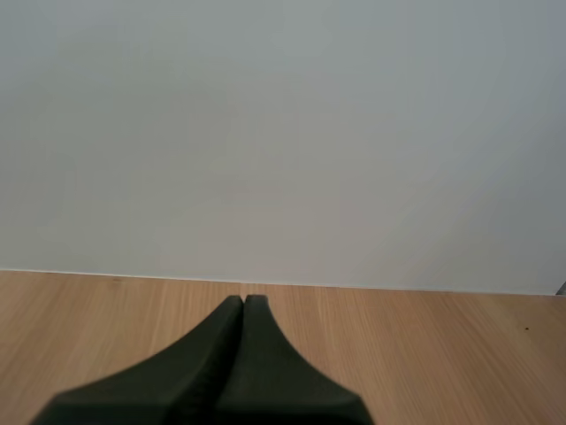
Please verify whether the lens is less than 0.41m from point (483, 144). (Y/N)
Y

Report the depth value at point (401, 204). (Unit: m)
0.343m

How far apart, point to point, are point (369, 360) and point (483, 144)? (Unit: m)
0.227m

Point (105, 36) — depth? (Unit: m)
0.241m

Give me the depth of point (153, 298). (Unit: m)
0.350m

